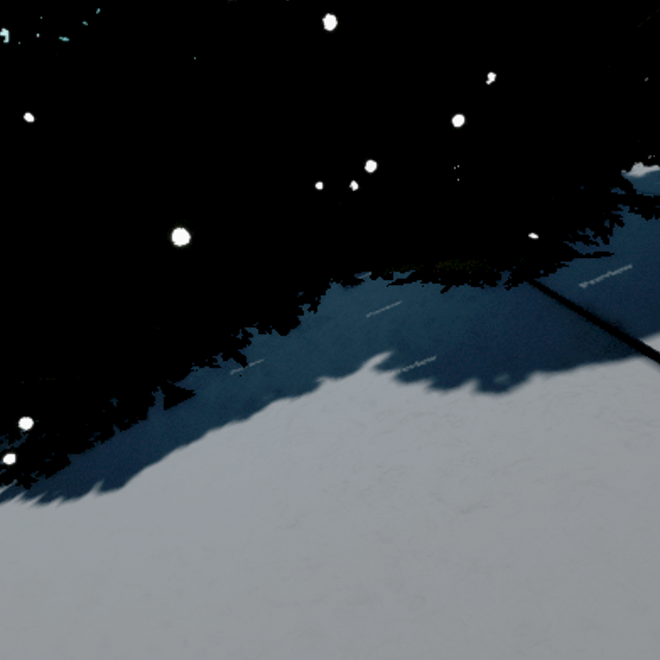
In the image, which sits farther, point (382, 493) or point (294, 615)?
point (382, 493)

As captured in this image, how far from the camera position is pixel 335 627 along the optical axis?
3.60 meters

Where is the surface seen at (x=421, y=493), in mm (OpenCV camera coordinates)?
(785, 1408, 4479)

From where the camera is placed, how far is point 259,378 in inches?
338

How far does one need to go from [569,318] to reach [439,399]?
190 centimetres

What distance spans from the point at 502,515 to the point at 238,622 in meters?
2.16

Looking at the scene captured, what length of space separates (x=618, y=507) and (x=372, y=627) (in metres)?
1.86

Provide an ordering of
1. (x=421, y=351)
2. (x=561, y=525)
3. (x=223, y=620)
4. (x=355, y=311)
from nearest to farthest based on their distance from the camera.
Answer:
(x=561, y=525), (x=223, y=620), (x=421, y=351), (x=355, y=311)

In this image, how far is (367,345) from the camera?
8.05 meters

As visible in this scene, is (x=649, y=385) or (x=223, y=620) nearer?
(x=223, y=620)

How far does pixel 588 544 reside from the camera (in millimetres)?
3371

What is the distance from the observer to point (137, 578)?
5.05 meters

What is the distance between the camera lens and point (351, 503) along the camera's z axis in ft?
15.6

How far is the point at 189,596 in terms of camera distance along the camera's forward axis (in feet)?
14.8

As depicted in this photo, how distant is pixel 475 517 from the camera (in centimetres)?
400

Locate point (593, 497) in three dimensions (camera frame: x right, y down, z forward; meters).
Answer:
(1.89, 1.20, 3.71)

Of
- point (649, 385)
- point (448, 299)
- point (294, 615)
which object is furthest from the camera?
point (448, 299)

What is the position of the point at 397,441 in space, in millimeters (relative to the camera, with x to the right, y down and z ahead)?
(693, 1144, 5363)

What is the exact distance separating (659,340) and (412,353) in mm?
2958

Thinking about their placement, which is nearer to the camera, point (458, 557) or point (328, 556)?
point (458, 557)

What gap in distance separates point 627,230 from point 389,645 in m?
6.63

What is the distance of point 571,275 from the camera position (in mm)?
6939

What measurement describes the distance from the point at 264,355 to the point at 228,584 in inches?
213
